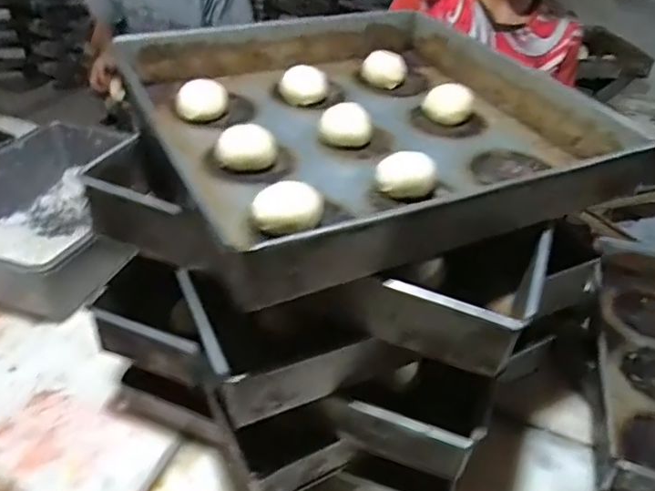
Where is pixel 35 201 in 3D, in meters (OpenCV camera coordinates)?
(-0.569, -0.086, 1.100)

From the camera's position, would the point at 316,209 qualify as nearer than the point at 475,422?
Yes

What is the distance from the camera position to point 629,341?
30.22 inches

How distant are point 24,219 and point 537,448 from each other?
940 mm

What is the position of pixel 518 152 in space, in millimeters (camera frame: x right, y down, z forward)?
(205, -100, 601)

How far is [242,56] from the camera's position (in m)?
0.701

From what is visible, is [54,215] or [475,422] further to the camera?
[54,215]

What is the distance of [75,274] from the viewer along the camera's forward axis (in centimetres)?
83.2

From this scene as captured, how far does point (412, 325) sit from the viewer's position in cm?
45.9

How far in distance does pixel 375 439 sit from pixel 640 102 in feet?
5.337

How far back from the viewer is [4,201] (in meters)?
1.054

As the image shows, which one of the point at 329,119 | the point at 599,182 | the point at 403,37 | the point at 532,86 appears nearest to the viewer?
the point at 599,182

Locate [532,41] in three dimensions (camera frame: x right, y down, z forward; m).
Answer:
(0.432, -0.430, 1.176)

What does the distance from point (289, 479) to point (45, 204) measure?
813 mm

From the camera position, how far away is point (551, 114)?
0.612 meters

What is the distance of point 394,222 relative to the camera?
0.406 meters

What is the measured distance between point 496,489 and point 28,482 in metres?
0.542

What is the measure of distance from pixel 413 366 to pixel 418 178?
208 mm

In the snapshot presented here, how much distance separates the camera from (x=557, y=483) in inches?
26.80

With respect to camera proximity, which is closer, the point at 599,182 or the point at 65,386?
the point at 599,182

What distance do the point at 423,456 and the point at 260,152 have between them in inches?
12.42

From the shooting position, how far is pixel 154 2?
1.447m

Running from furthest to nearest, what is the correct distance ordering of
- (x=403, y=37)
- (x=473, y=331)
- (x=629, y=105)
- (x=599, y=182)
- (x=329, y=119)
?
(x=629, y=105) > (x=403, y=37) > (x=329, y=119) > (x=599, y=182) > (x=473, y=331)
